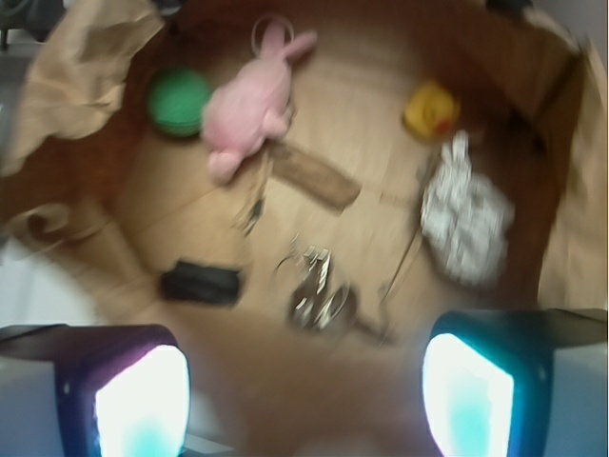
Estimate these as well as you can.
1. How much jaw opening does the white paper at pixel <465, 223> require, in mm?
48 millimetres.
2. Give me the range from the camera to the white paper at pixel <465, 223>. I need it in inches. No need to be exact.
7 inches.
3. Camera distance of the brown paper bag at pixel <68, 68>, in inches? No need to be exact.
5 inches.
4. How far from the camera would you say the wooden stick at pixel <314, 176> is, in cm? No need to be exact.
20 centimetres.
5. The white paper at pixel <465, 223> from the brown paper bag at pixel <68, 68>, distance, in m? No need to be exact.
0.20 metres.
